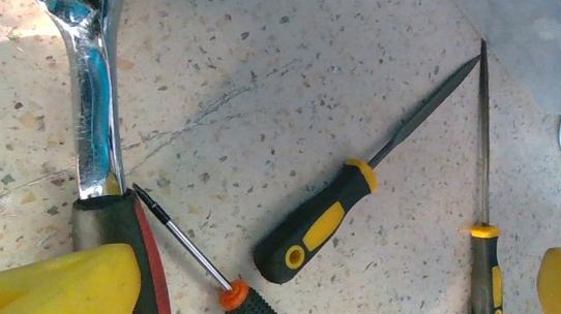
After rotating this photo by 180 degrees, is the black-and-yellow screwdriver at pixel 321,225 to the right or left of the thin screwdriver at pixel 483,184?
Right.
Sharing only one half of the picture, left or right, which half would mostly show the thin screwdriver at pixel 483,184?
Right.
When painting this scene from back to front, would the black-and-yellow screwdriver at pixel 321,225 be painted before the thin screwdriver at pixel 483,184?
No.
